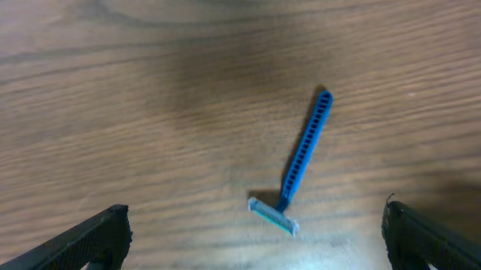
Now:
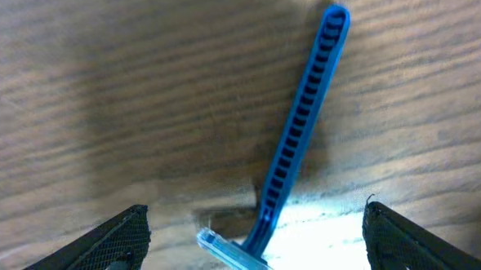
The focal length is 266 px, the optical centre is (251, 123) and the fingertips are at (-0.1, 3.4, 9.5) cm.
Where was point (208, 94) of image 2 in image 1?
[260, 129]
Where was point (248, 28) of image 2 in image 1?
[283, 98]
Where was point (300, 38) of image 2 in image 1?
[308, 105]
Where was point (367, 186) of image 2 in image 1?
[342, 185]
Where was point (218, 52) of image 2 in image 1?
[266, 109]
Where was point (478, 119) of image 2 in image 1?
[404, 153]
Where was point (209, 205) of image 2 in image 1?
[255, 187]
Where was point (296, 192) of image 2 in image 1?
[301, 184]
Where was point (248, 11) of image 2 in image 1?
[283, 90]
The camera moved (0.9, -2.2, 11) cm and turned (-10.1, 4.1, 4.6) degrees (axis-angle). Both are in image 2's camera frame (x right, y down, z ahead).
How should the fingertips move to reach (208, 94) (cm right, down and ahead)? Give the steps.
Same point in image 1: (260, 129)
Lens distortion: small
With the camera's turn undone = (260, 129) rotated by (10.1, -4.1, -4.6) degrees = (239, 82)
Shift in x = 239 - 208 = 31 px
Pixels from centre = 239 - 251 = -12 px
Depth = (focal length · move right - pixels from centre · move ahead) / shift = (266 · 0.9 - (-12) · 11) / 31 = (239.4 - (-132)) / 31 = 371.4 / 31 = 12.0 cm
Right of the camera = (x - centre x) · depth / focal length = (208 - 251) · 12.0 / 266 = -1.9 cm
Down from the camera = (y - centre y) · depth / focal length = (94 - 123) · 12.0 / 266 = -1.3 cm
Offset = (right, down, depth) - fingertips = (-1.9, -1.3, 12.0) - (-0.1, 3.4, 9.5) = (-1.8, -4.7, 2.5) cm
If I closed now, would that point be between the fingertips? no
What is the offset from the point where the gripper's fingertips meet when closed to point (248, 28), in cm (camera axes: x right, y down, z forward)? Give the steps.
Same point in image 1: (283, 98)
Lens distortion: small
With the camera's turn undone = (283, 98) rotated by (10.1, -4.1, -4.6) degrees = (260, 48)
Shift in y = 48 - 28 = 20 px
Pixels from centre = 48 - 123 = -75 px
Depth = (focal length · move down - pixels from centre · move ahead) / shift = (266 · (-2.2) - (-75) · 11) / 20 = (-585.2 - (-825)) / 20 = 239.8 / 20 = 12.0 cm
Right of the camera = (x - centre x) · depth / focal length = (248 - 251) · 12.0 / 266 = -0.1 cm
Down from the camera = (y - centre y) · depth / focal length = (28 - 123) · 12.0 / 266 = -4.3 cm
Offset = (right, down, depth) - fingertips = (-0.1, -4.3, 12.0) - (-0.1, 3.4, 9.5) = (0.0, -7.7, 2.5) cm
If I closed now, would that point be between the fingertips? no
